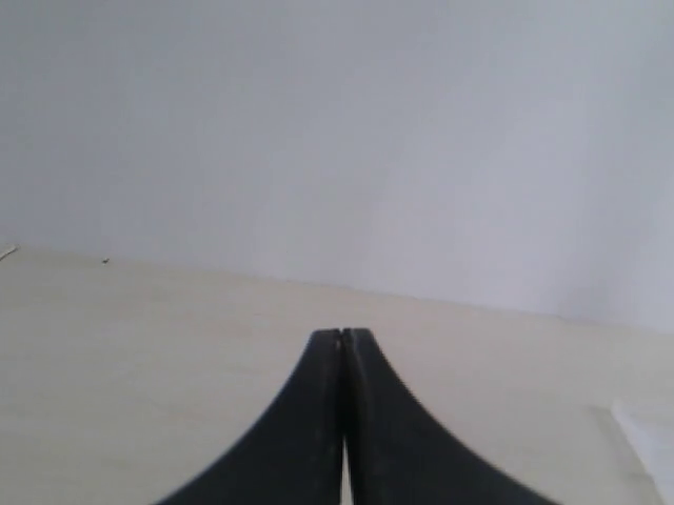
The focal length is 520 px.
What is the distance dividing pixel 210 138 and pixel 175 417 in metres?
0.329

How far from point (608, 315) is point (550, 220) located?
17.3 cm

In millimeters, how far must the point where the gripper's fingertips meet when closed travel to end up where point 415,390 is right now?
433

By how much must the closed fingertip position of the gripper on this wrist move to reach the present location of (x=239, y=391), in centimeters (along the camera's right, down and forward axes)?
(-8.9, 11.8, 35.8)

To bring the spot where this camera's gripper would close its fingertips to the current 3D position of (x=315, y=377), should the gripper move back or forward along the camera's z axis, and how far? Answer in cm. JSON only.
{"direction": "back", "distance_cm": 2.7}

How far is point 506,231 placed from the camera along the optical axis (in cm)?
68.7

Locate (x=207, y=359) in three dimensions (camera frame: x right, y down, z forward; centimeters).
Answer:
(-12.6, 13.0, 51.8)

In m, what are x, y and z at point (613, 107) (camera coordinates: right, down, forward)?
(0.338, -0.148, 0.636)

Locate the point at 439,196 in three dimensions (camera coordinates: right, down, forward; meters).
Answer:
(0.135, -0.043, 0.666)

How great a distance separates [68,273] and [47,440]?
0.968ft

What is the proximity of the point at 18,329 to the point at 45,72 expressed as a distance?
28.9 centimetres

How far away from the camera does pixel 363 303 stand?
27.18 inches

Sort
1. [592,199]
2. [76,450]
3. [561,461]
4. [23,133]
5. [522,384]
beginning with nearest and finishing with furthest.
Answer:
1. [76,450]
2. [561,461]
3. [522,384]
4. [23,133]
5. [592,199]

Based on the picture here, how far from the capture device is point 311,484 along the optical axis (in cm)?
6.2

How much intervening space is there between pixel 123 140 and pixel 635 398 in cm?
65.8

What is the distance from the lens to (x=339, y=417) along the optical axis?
0.091m

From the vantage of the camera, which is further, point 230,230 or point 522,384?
point 230,230

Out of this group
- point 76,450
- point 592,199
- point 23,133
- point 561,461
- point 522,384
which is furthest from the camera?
point 592,199

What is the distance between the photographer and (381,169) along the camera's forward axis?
0.649 metres

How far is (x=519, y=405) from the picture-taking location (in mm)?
530

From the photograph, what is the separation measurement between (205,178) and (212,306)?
15.8cm

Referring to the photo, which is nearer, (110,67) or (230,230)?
(110,67)

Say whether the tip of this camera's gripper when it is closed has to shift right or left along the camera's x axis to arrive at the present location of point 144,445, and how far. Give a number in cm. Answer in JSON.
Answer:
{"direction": "left", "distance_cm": 14.7}

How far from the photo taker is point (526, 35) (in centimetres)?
60.4

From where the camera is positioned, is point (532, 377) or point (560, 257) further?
point (560, 257)

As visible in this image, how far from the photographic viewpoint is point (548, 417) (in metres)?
0.521

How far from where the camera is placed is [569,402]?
1.809 feet
